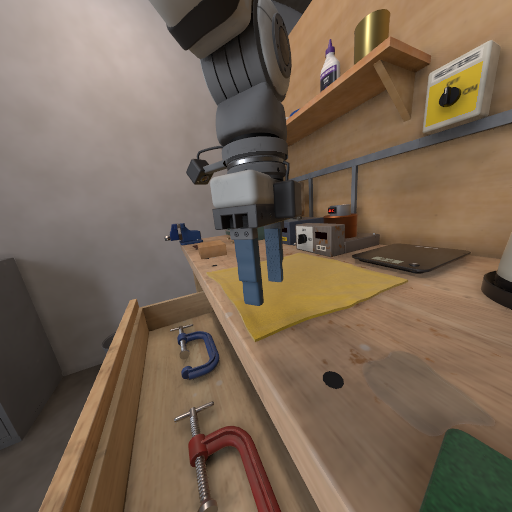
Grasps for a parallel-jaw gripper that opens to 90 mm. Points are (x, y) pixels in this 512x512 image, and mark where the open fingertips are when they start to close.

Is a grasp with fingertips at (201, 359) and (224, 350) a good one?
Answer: Yes

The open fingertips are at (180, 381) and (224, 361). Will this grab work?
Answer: No

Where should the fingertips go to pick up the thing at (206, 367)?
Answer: [[178, 361], [217, 345]]

